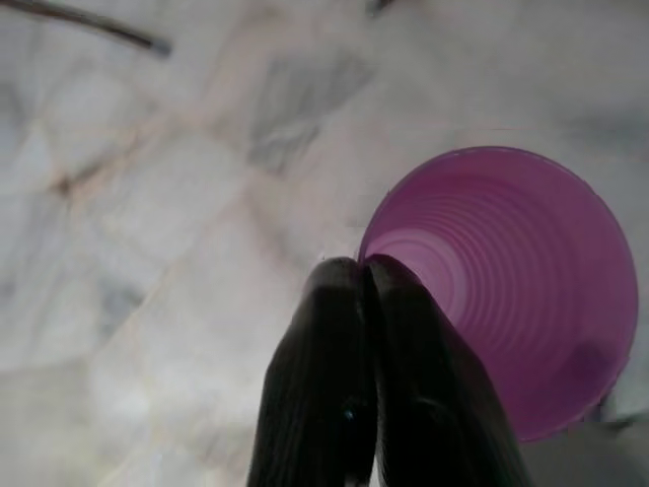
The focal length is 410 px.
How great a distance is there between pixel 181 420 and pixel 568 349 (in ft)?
2.296

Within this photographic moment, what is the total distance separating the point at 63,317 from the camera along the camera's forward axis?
751 mm

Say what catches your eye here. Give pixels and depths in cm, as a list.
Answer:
- purple plastic cup [517, 294]: 14.4 cm

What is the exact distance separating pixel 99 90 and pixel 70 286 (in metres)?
0.372

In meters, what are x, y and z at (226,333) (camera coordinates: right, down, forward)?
(-0.171, 0.150, 0.681)

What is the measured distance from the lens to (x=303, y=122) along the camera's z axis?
0.715 meters

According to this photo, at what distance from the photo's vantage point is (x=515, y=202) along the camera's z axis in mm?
135

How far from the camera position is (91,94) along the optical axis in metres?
0.774

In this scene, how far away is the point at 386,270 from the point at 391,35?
0.772 metres

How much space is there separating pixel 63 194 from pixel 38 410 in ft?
1.317

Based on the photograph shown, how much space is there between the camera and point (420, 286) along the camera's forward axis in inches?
2.96

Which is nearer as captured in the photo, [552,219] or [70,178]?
[552,219]

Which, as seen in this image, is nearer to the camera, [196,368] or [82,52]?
[196,368]

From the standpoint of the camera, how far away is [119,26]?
0.707 meters

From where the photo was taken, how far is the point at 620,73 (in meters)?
0.754

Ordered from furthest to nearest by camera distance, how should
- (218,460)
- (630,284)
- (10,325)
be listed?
(10,325) > (218,460) > (630,284)

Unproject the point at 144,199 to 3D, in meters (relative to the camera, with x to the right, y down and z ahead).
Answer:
(-0.336, -0.079, 0.744)

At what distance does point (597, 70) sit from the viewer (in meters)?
0.754
